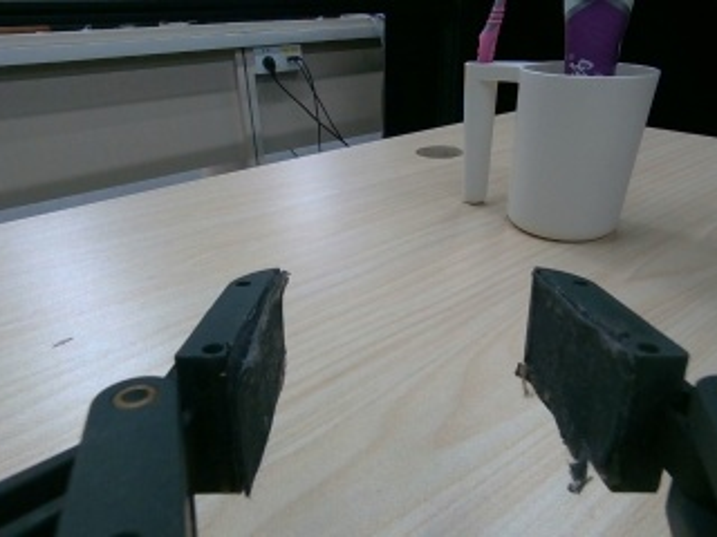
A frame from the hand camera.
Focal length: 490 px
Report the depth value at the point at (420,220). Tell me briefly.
Close to 13.4 inches.
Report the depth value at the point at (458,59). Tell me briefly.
Close to 51.0 inches.
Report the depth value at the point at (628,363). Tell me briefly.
Close to 2.7 inches.
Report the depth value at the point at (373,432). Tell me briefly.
Close to 6.9 inches.
